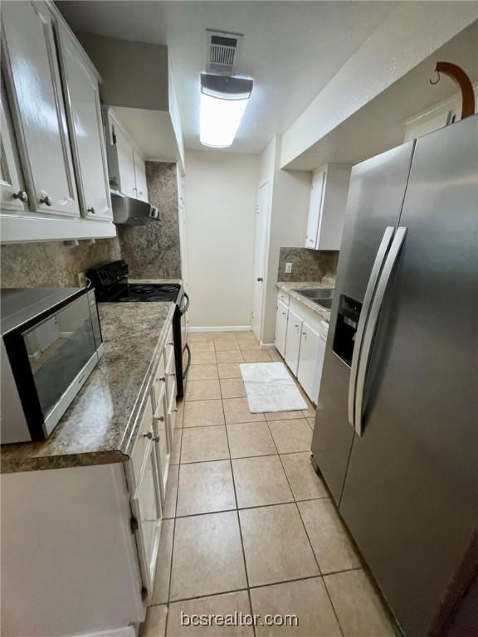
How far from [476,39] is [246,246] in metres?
2.96

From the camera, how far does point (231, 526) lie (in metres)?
1.39

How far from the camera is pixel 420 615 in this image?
870mm

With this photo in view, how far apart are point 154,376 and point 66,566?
2.07 ft

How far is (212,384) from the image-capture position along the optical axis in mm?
2658

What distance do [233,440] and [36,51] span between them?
2.27 m

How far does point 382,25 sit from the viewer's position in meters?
1.20

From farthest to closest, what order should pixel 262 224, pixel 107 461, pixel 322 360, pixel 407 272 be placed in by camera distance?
pixel 262 224
pixel 322 360
pixel 407 272
pixel 107 461

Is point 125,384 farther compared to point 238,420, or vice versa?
point 238,420

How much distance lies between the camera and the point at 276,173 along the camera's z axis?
2.79 m

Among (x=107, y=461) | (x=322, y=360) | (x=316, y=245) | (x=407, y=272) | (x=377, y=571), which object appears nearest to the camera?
(x=107, y=461)

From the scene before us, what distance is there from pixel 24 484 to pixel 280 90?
8.45ft

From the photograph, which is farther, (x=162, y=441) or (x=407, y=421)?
(x=162, y=441)

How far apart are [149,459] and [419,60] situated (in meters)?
1.97

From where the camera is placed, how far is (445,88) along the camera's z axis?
1147 millimetres

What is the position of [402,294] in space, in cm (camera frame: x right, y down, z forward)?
(60, -9, 92)

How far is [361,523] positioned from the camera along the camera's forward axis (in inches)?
46.4

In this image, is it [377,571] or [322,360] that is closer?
[377,571]

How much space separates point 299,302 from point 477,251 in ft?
5.82

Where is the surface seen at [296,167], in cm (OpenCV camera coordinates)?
(63, -166, 272)

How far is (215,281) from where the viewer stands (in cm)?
383

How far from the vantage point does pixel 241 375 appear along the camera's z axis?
2.84m

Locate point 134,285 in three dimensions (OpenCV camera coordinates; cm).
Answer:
(-113, -35, 266)
